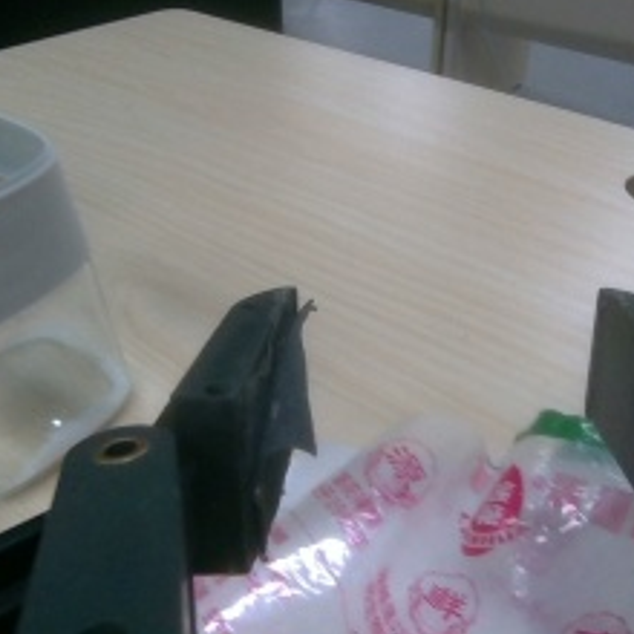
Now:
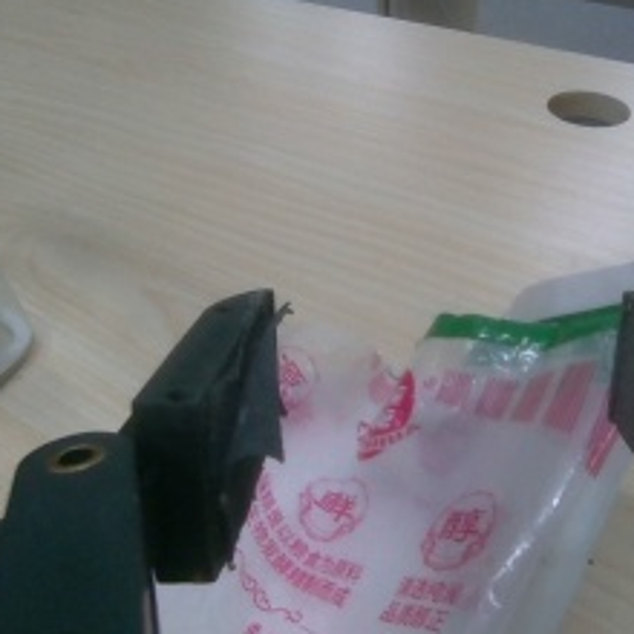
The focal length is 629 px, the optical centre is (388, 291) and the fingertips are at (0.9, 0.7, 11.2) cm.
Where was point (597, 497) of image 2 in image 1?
out of view
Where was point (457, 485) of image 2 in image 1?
[579, 600]
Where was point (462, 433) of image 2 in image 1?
[578, 543]
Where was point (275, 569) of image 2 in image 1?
out of view
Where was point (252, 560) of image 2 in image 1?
out of view
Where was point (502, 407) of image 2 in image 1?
[621, 520]
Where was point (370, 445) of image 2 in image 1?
[477, 541]
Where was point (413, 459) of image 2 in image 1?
[525, 564]
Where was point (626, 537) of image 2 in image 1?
out of view
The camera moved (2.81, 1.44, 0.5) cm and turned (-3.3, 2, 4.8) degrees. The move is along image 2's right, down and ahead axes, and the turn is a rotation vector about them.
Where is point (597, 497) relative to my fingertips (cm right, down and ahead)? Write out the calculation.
In image 1: out of view, so can't triangulate
Depth by eye: about 12.4 cm
Right of the camera = (x - centre x) * depth / focal length = (597 - 388) * 12.4 / 629 = 4.1 cm
Down from the camera = (y - centre y) * depth / focal length = (497 - 291) * 12.4 / 629 = 4.1 cm
From the fingertips = (right, down, depth) - fingertips = (4.1, 4.1, 12.4) - (0.9, 0.7, 11.2) = (3.2, 3.4, 1.2) cm
Is that point where the fingertips would close? no
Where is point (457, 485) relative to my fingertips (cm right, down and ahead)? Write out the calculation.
In image 1: (579, 600)
Lens distortion: small
With the camera's turn undone = (579, 600) rotated by (3.3, -2, -4.8) degrees = (574, 538)
Parallax in x = 574 - 457 = 117 px
Pixels from centre = 574 - 388 = 186 px
Depth = (focal length * move right - pixels from centre * move ahead) / parallax = (629 * 2.81 - 186 * 0.5) / 117 = (1767.49 - 93) / 117 = 1674.49 / 117 = 14.3 cm
Right of the camera = (x - centre x) * depth / focal length = (457 - 388) * 14.3 / 629 = 1.6 cm
Down from the camera = (y - centre y) * depth / focal length = (485 - 291) * 14.3 / 629 = 4.4 cm
From the fingertips = (right, down, depth) - fingertips = (1.6, 4.4, 14.3) - (0.9, 0.7, 11.2) = (0.7, 3.7, 3.1) cm
Is that point where the fingertips would close? no
